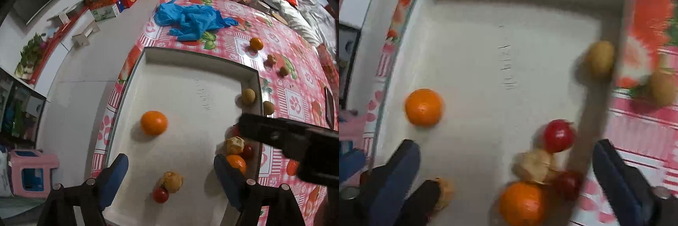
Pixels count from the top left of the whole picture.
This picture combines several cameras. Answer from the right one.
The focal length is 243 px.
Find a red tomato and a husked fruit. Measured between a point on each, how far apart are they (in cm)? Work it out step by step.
Red tomato: pixel (558, 135), depth ≈ 15.9 cm
Husked fruit: pixel (535, 166), depth ≈ 15.7 cm
Gap in the image plane ≈ 2.6 cm
Depth gap = 15.9 - 15.7 = 0.2 cm
Distance = √(gap in the image plane² + depth gap²) = √(2.6² + 0.2²) = 2.6 cm
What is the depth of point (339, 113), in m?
1.127
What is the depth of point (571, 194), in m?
0.153
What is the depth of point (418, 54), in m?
0.257
